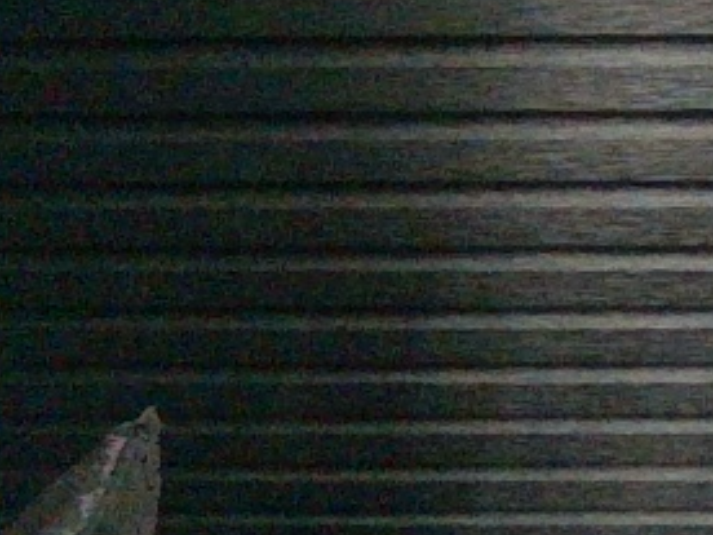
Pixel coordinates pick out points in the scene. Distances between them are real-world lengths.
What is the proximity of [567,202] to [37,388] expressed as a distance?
18.0 cm

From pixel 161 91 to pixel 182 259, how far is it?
0.06m

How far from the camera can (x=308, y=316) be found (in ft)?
1.06

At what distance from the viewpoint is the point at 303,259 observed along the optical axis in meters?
0.32

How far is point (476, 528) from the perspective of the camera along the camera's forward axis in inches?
14.18

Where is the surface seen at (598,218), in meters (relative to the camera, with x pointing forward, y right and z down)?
(0.300, 0.071, -0.014)

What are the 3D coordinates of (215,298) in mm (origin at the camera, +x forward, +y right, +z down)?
(328, -42, 9)

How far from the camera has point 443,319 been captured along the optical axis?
317 mm

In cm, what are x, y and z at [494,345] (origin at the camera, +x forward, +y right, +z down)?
(32.1, 4.3, 2.4)

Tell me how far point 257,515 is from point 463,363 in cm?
9.6

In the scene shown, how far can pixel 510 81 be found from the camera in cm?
27.9

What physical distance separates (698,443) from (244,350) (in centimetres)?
15.0

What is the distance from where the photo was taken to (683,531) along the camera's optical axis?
0.35 meters

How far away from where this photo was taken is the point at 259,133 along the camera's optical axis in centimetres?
29.6

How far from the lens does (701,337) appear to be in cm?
31.5

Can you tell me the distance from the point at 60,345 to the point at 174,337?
36 mm

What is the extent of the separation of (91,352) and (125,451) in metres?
0.25

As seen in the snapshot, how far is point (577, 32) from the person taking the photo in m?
0.27
